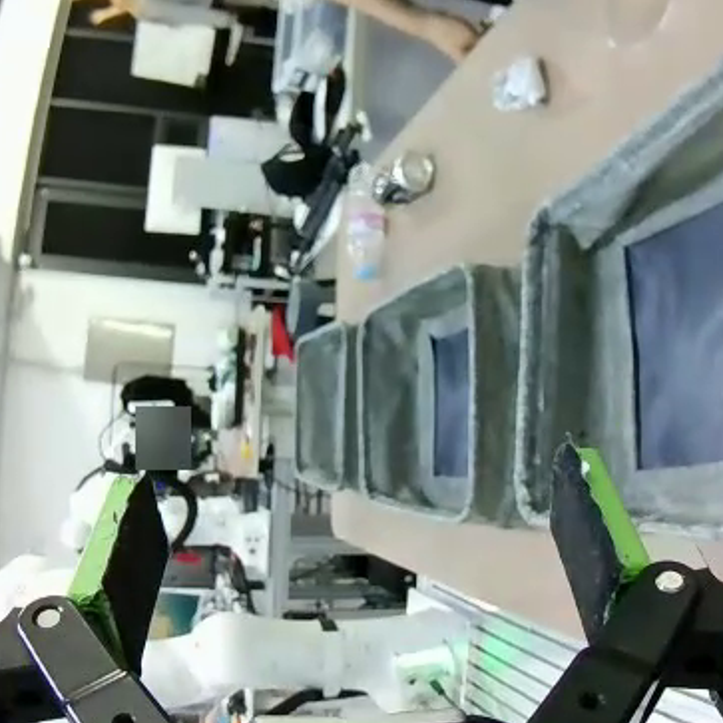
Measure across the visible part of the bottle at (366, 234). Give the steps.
Actual size: about 17.6 cm
Edge pixels: (366, 164), (366, 279)
Apparent size = 279 - 164 = 115 px
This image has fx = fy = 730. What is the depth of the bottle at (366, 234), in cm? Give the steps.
Distance = focal length * actual size / apparent size = 730 * 17.6 / 115 = 111.7 cm
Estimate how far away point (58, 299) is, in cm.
548.2
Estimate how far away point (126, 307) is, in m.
5.661
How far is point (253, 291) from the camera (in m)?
5.592
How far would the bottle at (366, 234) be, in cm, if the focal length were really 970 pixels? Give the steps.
Distance = focal length * actual size / apparent size = 970 * 17.6 / 115 = 148.5 cm
